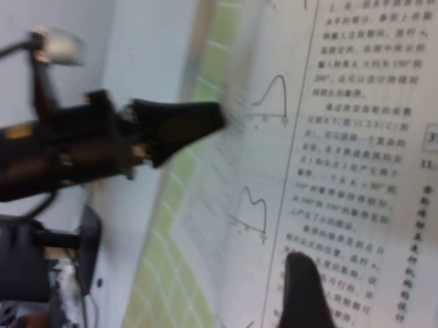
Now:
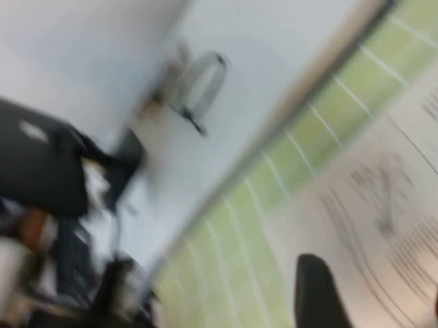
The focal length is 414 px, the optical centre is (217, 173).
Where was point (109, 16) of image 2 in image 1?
hidden
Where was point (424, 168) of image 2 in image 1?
[253, 111]
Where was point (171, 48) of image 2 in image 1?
hidden
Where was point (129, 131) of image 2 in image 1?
[86, 208]
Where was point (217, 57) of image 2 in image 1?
hidden
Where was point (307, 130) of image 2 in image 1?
hidden
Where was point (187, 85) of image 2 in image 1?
hidden
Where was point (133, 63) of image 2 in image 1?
hidden
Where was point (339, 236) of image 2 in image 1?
[209, 206]
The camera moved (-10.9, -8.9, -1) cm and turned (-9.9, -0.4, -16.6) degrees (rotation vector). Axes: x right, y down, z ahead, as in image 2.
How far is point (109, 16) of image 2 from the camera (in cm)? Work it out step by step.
In image 1: hidden, so can't triangulate
Depth ~ 132.5 cm
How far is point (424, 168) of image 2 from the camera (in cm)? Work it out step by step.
In image 1: (253, 111)
Lens distortion: small
With the camera's turn undone = (253, 111) rotated by (9.9, 0.4, 16.6) degrees = (285, 50)
Parallax in x = 285 - 424 = -139 px
Pixels from centre = 285 - 217 = 68 px
Depth = (focal length * move right - pixels from centre * move ahead) / parallax = (414 * (-10.9) - 68 * (-1)) / (-139) = (-4512.6 - (-68)) / (-139) = -4444.6 / (-139) = 32.0 cm
